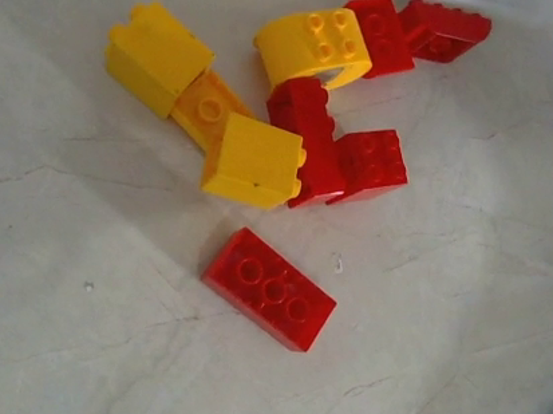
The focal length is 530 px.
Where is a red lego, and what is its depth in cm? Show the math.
Location: (248, 273)
Edge pixels: (221, 252), (319, 329)
Span in the image = sqrt((319 - 221)^2 + (329 - 252)^2) = 125 px
True span: about 6.4 cm
Distance = focal length * true span / span in the image = 530 * 6.4 / 125 = 27.1 cm
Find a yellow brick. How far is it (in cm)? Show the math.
Location: (313, 43)
Edge pixels: (265, 67), (361, 35)
Span in the image = sqrt((361 - 265)^2 + (67 - 35)^2) = 101 px
True span: about 5.6 cm
Distance = focal length * true span / span in the image = 530 * 5.6 / 101 = 29.4 cm
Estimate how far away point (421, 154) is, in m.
0.34
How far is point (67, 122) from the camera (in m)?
0.26
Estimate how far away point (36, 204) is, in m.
0.24
